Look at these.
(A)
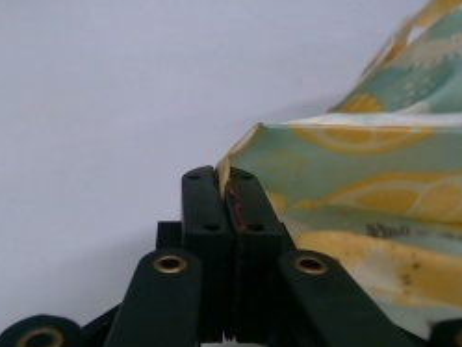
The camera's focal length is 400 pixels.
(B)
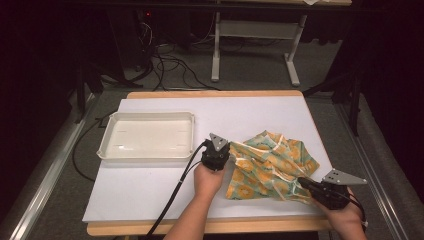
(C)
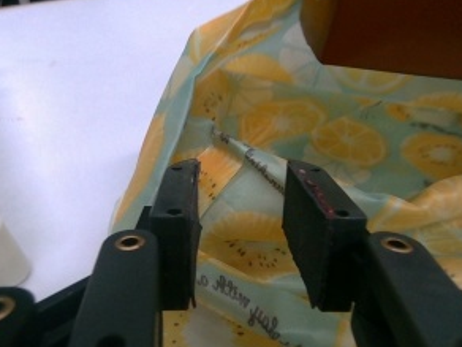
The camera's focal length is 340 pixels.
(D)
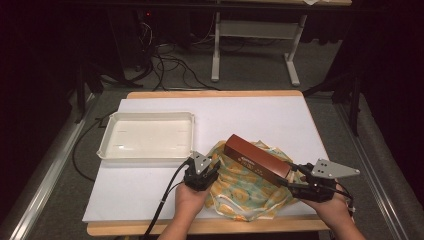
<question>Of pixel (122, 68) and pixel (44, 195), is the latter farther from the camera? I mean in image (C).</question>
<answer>no</answer>
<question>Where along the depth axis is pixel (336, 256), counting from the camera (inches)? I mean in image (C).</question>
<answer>3.0 inches</answer>
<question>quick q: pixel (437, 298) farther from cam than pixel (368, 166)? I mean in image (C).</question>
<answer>no</answer>
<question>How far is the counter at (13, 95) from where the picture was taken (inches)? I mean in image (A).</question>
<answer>8.1 inches</answer>
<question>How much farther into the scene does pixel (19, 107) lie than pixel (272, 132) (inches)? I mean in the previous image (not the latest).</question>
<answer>1.2 inches</answer>
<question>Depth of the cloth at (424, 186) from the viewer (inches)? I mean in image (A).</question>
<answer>6.3 inches</answer>
